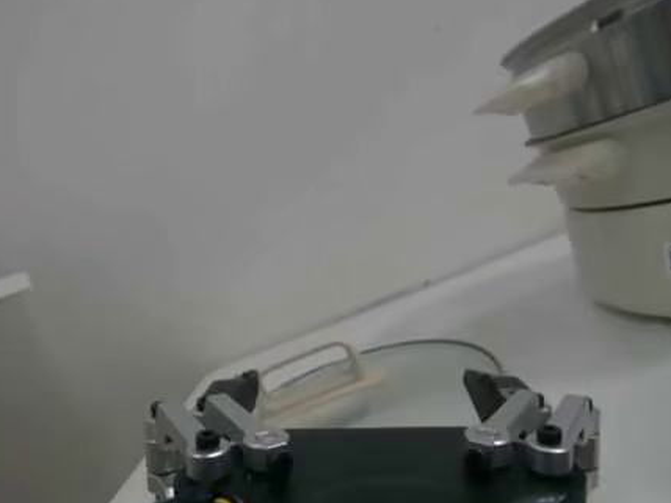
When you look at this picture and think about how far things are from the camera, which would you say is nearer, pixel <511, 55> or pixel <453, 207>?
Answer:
pixel <511, 55>
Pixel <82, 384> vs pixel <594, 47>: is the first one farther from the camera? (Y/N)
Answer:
Y
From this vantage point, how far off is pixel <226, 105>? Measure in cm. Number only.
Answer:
71.1
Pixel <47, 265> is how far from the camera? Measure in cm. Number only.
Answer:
74.7
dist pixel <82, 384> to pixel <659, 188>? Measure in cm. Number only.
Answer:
78.0
